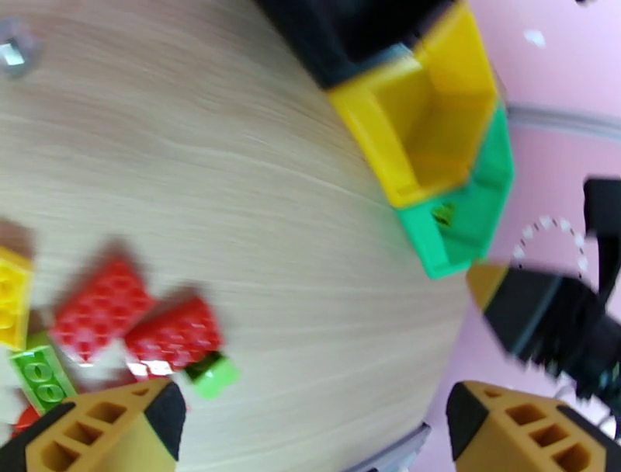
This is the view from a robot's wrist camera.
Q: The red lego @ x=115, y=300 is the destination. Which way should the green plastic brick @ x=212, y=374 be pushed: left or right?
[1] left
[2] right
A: [1] left
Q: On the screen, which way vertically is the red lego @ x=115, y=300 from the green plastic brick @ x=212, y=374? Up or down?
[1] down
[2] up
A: [2] up
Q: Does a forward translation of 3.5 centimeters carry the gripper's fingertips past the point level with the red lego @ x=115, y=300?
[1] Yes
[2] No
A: [2] No
